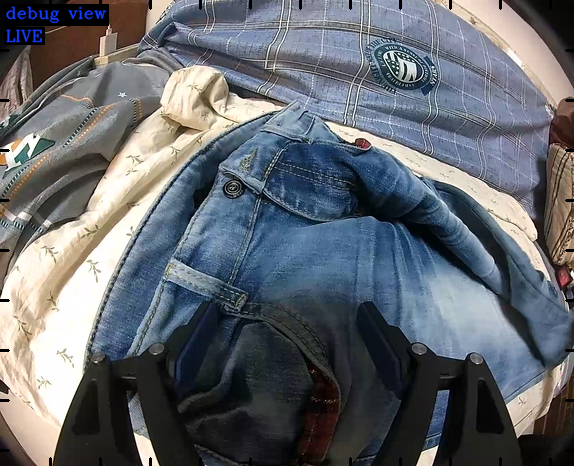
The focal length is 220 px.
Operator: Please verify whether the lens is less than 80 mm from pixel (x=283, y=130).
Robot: No
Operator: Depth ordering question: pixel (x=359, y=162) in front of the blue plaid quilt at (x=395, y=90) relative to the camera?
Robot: Yes
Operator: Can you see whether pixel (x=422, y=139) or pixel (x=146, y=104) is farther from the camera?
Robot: pixel (x=422, y=139)
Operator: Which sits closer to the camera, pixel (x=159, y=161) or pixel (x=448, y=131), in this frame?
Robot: pixel (x=159, y=161)
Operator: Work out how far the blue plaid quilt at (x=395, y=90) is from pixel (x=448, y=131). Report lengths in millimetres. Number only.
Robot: 135
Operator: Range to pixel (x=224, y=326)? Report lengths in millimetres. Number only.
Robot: 108
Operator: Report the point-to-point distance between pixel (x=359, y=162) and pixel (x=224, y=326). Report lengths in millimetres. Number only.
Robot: 147
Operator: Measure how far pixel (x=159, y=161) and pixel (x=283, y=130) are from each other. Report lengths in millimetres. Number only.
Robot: 130
